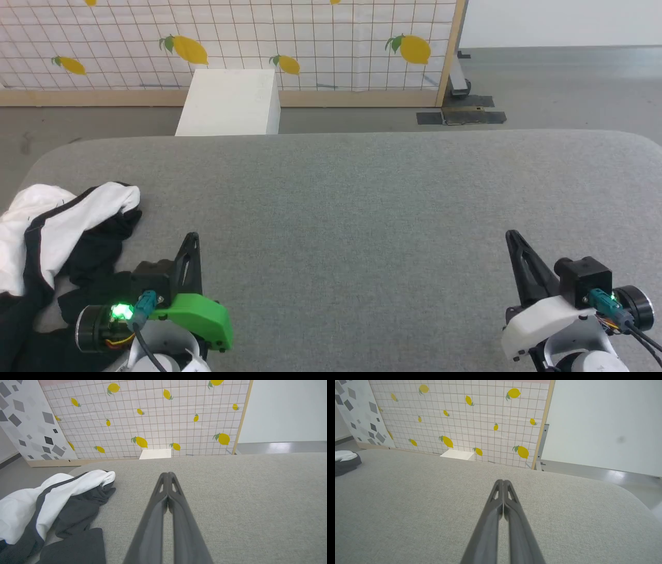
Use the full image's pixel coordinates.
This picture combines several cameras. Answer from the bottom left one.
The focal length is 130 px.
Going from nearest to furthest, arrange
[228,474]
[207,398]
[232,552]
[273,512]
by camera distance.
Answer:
[232,552], [273,512], [228,474], [207,398]

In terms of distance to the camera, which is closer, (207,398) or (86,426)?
(207,398)

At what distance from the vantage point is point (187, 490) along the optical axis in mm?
292

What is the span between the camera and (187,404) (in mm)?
772

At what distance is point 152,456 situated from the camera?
90.1cm

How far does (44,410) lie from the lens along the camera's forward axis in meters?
0.817

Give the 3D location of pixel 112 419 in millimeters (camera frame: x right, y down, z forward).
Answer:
(-342, -326, 848)

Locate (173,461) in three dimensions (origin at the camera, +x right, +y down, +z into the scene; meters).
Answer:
(0.034, -0.018, 0.406)

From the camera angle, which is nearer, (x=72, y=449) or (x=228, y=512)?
(x=228, y=512)

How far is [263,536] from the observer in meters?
0.196

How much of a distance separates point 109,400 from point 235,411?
0.799m

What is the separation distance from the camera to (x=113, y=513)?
10.08 inches

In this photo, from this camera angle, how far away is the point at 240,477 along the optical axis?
31.5 cm

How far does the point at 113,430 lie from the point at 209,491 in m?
0.828

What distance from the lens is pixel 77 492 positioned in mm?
233

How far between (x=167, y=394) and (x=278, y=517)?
0.770m

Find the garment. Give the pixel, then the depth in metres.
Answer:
[51,507], 0.214 metres

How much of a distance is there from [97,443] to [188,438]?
0.698 m
